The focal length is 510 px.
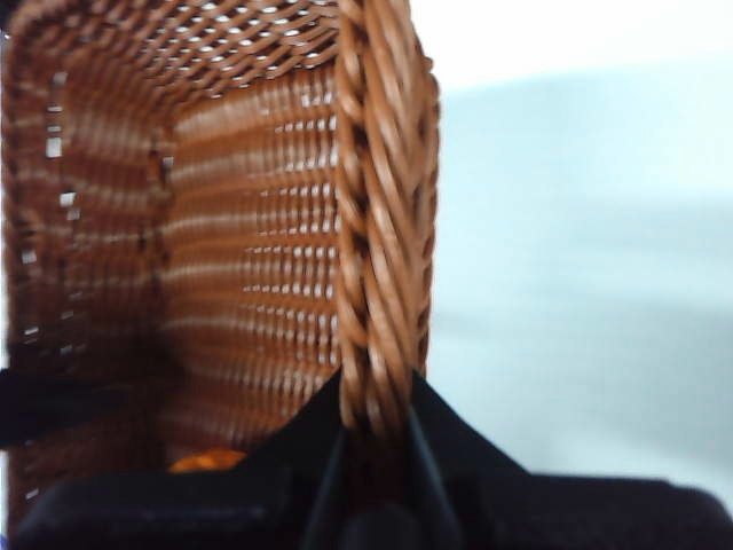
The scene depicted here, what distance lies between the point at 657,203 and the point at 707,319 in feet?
0.206

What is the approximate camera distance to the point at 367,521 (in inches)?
3.04

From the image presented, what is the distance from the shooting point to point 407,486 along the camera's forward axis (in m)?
0.103

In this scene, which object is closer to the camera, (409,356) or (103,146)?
(409,356)

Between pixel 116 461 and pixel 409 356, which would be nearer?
pixel 409 356

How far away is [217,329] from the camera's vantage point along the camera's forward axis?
22.8 cm

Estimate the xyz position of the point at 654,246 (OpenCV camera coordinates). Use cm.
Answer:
(14.0, -1.3, 26.1)

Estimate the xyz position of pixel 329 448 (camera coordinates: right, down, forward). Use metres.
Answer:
(-0.008, 0.030, 0.088)

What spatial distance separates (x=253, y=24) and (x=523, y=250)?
0.181m

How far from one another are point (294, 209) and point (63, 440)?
0.141 metres

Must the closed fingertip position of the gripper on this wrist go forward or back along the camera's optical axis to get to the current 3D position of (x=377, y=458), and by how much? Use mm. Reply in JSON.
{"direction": "back", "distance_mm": 34}

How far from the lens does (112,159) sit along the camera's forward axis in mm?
240

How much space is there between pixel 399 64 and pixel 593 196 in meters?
0.214

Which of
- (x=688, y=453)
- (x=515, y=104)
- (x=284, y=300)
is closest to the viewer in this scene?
(x=284, y=300)

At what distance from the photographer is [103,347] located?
23.8 centimetres

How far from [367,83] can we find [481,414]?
8.54 inches

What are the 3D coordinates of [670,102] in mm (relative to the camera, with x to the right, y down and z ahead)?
(157, -91, 277)

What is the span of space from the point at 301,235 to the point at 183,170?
8.5 centimetres

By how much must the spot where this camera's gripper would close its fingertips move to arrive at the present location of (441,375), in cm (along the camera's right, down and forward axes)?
(3.8, 3.2, 16.1)

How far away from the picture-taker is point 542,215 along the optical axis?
0.292 meters

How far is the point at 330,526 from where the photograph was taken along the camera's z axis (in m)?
0.084

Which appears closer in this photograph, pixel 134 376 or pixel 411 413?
pixel 411 413

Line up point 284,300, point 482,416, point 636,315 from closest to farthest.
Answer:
point 284,300 < point 636,315 < point 482,416

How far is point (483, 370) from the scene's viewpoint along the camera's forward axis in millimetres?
284

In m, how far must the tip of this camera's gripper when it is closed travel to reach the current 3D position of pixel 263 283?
0.093

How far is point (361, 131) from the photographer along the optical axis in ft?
0.339

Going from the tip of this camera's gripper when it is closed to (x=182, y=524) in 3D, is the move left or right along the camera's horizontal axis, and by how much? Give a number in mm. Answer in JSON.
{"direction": "left", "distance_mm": 20}
